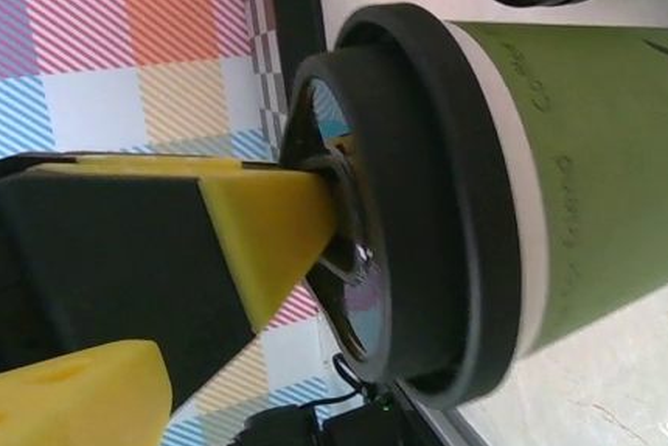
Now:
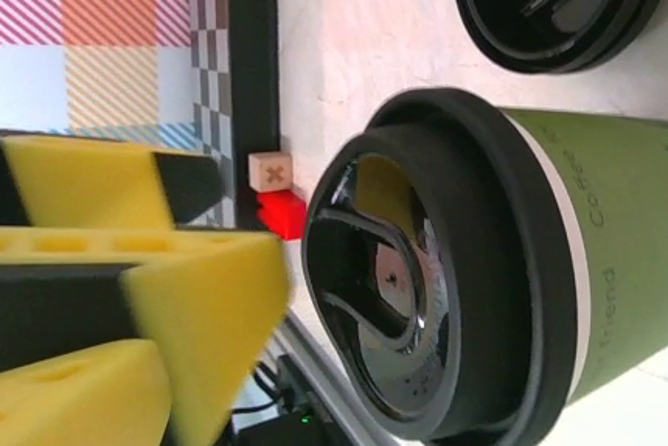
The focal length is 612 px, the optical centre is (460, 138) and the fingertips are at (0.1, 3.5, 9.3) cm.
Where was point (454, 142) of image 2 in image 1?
[398, 64]
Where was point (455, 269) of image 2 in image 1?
[379, 187]
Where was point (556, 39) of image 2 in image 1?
out of view
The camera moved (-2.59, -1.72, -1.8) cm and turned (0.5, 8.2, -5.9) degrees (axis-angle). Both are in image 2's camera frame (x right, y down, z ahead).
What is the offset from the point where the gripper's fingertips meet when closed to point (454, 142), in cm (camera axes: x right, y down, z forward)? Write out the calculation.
In image 1: (398, 64)
Lens distortion: small
Corrected for the turn = (398, 64) rotated by (-0.5, -8.2, 5.9) degrees = (316, 57)
Disparity in x = 316 - 454 = -138 px
Pixels from centre = 316 - 460 = -144 px
Depth = (focal length · move right - pixels from centre · move ahead) / disparity = (612 · (-2.59) - (-144) · (-1.8)) / (-138) = (-1585.08 - 259.2) / (-138) = -1844.28 / (-138) = 13.4 cm
Right of the camera = (x - centre x) · depth / focal length = (454 - 460) · 13.4 / 612 = -0.1 cm
Down from the camera = (y - centre y) · depth / focal length = (142 - 138) · 13.4 / 612 = 0.1 cm
From the fingertips = (right, down, depth) - fingertips = (-0.1, 0.1, 13.4) - (0.1, 3.5, 9.3) = (-0.2, -3.4, 4.1) cm
Between the fingers? no
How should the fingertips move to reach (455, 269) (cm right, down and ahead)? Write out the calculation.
In image 1: (379, 187)
Lens distortion: small
Corrected for the turn = (379, 187) rotated by (-0.5, -8.2, 5.9) degrees = (282, 180)
Disparity in x = 282 - 455 = -173 px
Pixels from centre = 282 - 460 = -178 px
Depth = (focal length · move right - pixels from centre · move ahead) / disparity = (612 · (-2.59) - (-178) · (-1.8)) / (-173) = (-1585.08 - 320.4) / (-173) = -1905.48 / (-173) = 11.0 cm
Right of the camera = (x - centre x) · depth / focal length = (455 - 460) · 11.0 / 612 = -0.1 cm
Down from the camera = (y - centre y) · depth / focal length = (269 - 138) · 11.0 / 612 = 2.4 cm
From the fingertips = (right, down, depth) - fingertips = (-0.1, 2.4, 11.0) - (0.1, 3.5, 9.3) = (-0.2, -1.1, 1.7) cm
Between the fingers? no
